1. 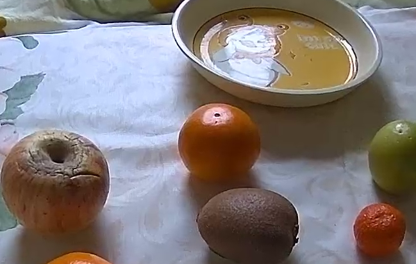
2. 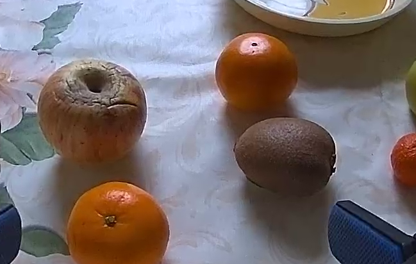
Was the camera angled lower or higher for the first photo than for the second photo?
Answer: Higher.
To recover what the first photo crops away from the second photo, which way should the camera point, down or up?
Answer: Down.
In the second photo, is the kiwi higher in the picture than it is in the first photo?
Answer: Yes.
